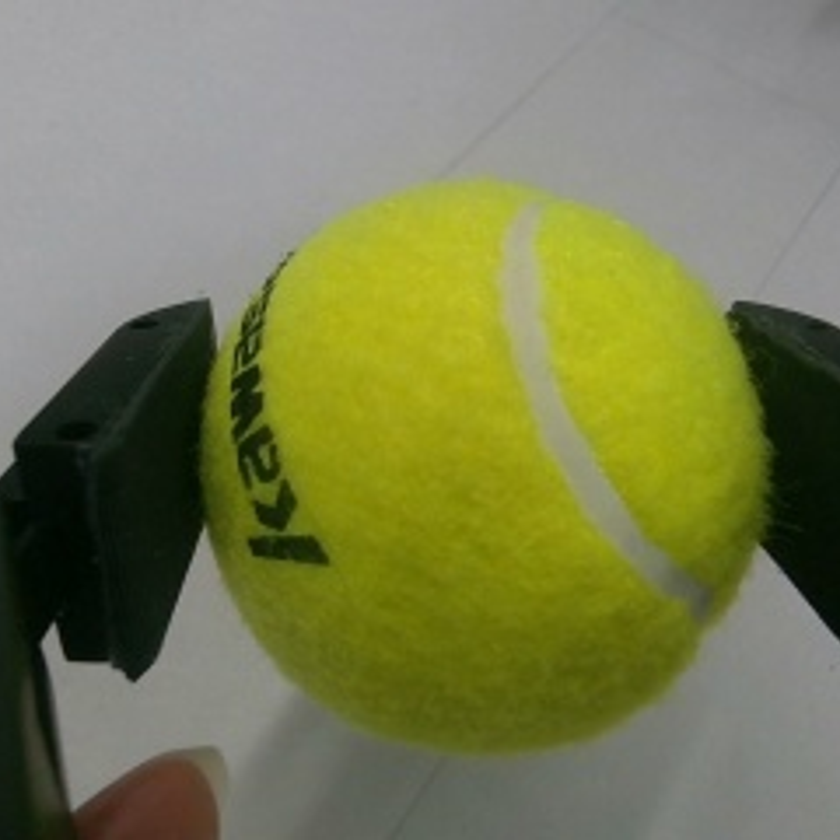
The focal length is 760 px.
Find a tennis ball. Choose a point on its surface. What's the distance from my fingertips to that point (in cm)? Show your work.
Where the fingertips would meet: pixel (453, 387), depth ≈ 10.8 cm
Tennis ball: pixel (484, 442), depth ≈ 7.2 cm
Forward = object depth - fingertip depth = 7.2 - 10.8 = -3.6 cm
Right of the fingertips ≈ 0.1 cm
Down from the fingertips ≈ 0.7 cm
Distance = √(forward² + right² + down²) = √((-3.6)² + 0.1² + 0.7²) = 3.7 cm
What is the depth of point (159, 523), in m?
0.087
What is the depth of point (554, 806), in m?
0.147
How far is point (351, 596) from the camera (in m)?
0.077
